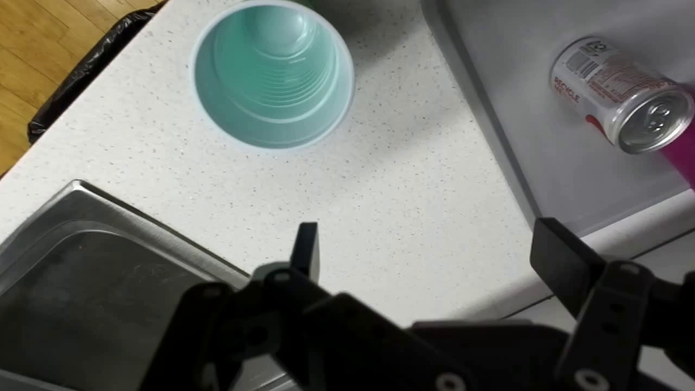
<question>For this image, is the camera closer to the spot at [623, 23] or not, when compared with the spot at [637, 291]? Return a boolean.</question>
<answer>false</answer>
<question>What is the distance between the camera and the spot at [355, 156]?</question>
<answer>40.9 centimetres</answer>
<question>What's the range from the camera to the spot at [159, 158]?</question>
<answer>38.4 centimetres</answer>
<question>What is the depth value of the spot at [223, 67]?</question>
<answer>26.1 centimetres</answer>
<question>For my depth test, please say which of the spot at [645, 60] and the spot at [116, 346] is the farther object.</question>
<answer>the spot at [116, 346]</answer>
